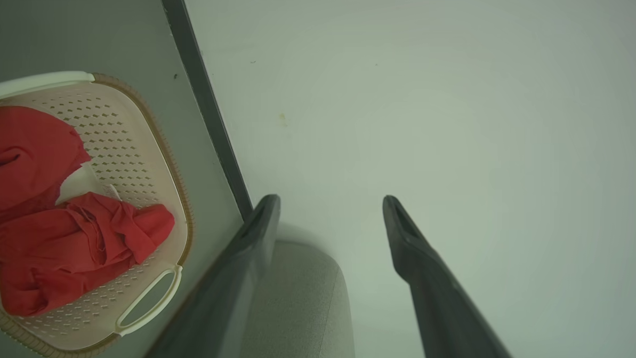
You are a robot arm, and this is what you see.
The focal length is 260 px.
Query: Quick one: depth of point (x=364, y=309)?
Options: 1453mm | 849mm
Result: 849mm
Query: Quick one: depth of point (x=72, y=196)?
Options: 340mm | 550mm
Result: 340mm
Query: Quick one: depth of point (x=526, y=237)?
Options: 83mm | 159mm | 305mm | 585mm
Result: 585mm
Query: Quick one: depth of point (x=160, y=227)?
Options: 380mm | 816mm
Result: 380mm
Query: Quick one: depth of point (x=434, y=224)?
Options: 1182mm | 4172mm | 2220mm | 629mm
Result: 629mm
